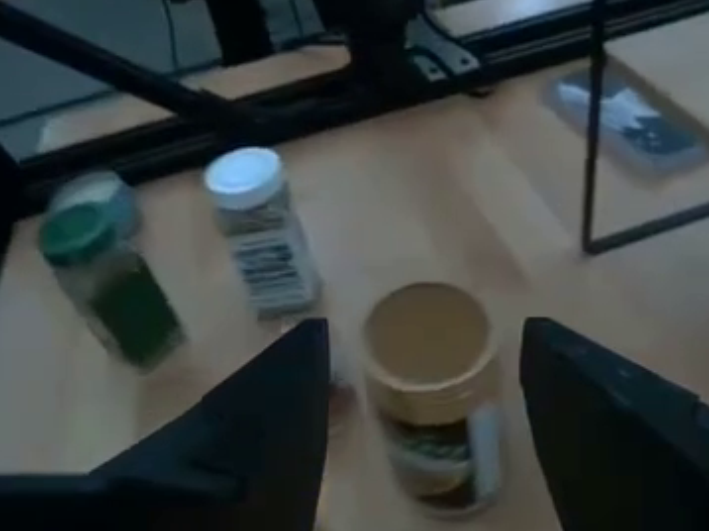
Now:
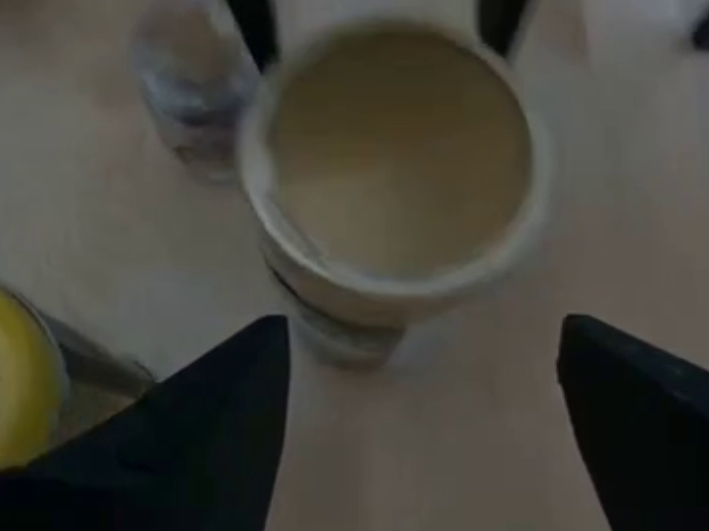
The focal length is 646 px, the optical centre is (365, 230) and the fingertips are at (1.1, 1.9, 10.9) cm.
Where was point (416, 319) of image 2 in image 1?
[468, 405]
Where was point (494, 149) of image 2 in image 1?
[469, 321]
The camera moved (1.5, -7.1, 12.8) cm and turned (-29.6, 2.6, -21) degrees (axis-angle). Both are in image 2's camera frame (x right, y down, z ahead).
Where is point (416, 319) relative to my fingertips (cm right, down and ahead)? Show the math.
Match in image 1: (468, 405)
Lens distortion: small
With the camera's turn undone = (468, 405) rotated by (29.6, -2.6, 21) degrees = (430, 91)
Disparity in y = 91 - 319 = -228 px
Pixels from centre = 91 - 230 = -139 px
Depth = (focal length * move down - pixels from centre * move ahead) / disparity = (646 * (-7.1) - (-139) * 12.8) / (-228) = (-4586.6 - (-1779.2)) / (-228) = -2807.4 / (-228) = 12.3 cm
Right of the camera = (x - centre x) * depth / focal length = (416 - 365) * 12.3 / 646 = 1.0 cm
Down from the camera = (y - centre y) * depth / focal length = (319 - 230) * 12.3 / 646 = 1.7 cm
Offset = (right, down, depth) - fingertips = (1.0, 1.7, 12.3) - (1.1, 1.9, 10.9) = (-0.1, -0.2, 1.4) cm
Between the fingers? maybe
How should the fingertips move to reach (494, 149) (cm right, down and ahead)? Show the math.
Match in image 1: (469, 321)
Lens distortion: small
With the camera's turn undone = (469, 321) rotated by (29.6, -2.6, 21) degrees = (466, 12)
Disparity in y = 12 - 149 = -137 px
Pixels from centre = 12 - 230 = -218 px
Depth = (focal length * move down - pixels from centre * move ahead) / disparity = (646 * (-7.1) - (-218) * 12.8) / (-137) = (-4586.6 - (-2790.4)) / (-137) = -1796.2 / (-137) = 13.1 cm
Right of the camera = (x - centre x) * depth / focal length = (494 - 365) * 13.1 / 646 = 2.6 cm
Down from the camera = (y - centre y) * depth / focal length = (149 - 230) * 13.1 / 646 = -1.6 cm
Offset = (right, down, depth) - fingertips = (2.6, -1.6, 13.1) - (1.1, 1.9, 10.9) = (1.5, -3.5, 2.2) cm
Between the fingers? no
